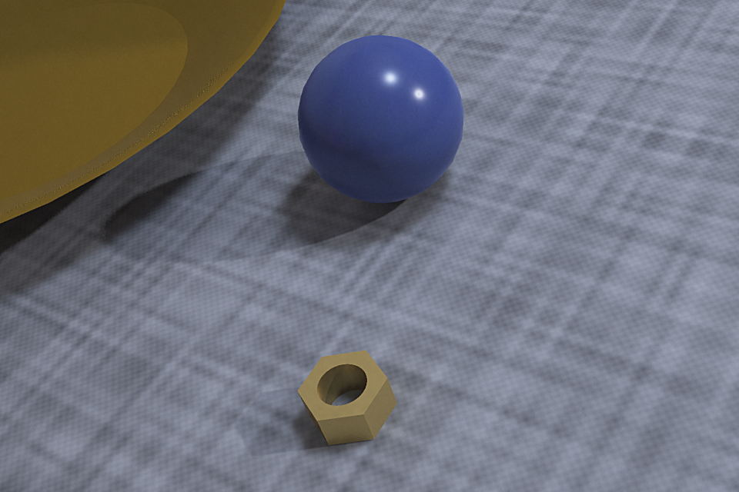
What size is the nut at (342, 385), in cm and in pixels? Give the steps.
Real size ≈ 1.9 cm
Opposite edges: (328, 356), (369, 439)
Apparent size = √((369 - 328)² + (439 - 356)²) = 93 px
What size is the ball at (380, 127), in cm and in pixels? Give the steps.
Real size ≈ 3.8 cm
Opposite edges: (380, 35), (380, 202)
Apparent size = 202 - 35 = 167 px
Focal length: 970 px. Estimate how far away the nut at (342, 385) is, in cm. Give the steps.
Distance = focal length × real size / apparent size = 970 × 1.9 / 93 = 19.8 cm
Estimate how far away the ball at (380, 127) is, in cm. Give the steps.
Distance = focal length × real size / apparent size = 970 × 3.8 / 167 = 22.1 cm
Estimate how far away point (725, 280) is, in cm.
19.7
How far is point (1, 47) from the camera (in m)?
0.35
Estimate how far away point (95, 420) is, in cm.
21.3
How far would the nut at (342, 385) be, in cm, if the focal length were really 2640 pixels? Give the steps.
Distance = focal length × real size / apparent size = 2640 × 1.9 / 93 = 53.9 cm
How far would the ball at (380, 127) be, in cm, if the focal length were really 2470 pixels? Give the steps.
Distance = focal length × real size / apparent size = 2470 × 3.8 / 167 = 56.2 cm
